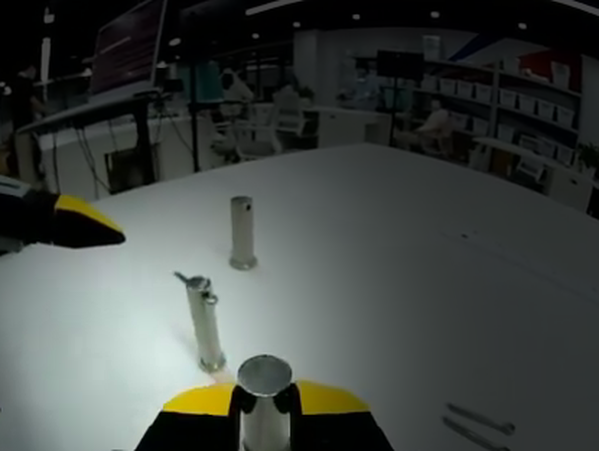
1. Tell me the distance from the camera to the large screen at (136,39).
Roughly 0.530 m.
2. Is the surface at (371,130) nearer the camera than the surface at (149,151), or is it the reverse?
The surface at (149,151).
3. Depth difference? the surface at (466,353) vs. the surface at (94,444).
Roughly 0.084 m.
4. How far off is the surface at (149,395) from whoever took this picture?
Roughly 0.140 m.
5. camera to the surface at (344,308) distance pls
Roughly 0.231 m.
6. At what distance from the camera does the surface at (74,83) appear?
Roughly 3.829 m.
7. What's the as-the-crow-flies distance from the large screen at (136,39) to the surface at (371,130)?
Roughly 3.527 m.
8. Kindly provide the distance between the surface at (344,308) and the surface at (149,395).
Roughly 0.154 m.
